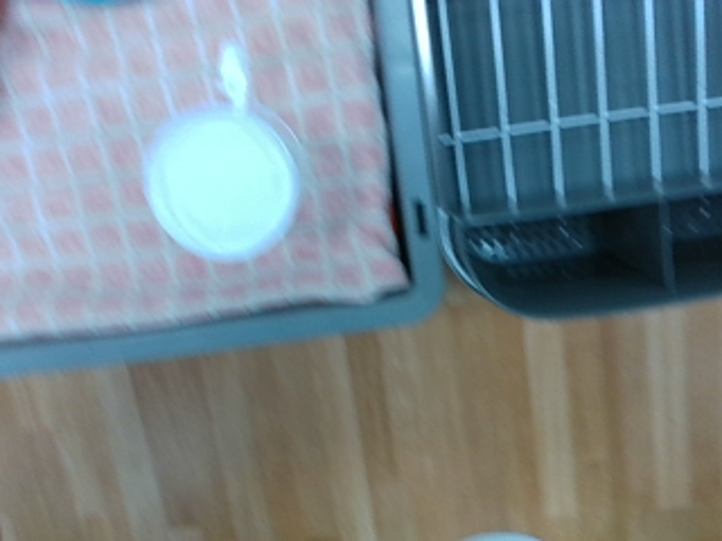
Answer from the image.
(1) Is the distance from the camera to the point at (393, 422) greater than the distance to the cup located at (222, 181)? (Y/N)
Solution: Y.
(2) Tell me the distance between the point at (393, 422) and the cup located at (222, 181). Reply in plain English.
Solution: Roughly 280 millimeters.
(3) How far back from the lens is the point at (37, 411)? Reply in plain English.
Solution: 523 millimeters.
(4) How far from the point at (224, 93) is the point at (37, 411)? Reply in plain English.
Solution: Close to 304 millimeters.
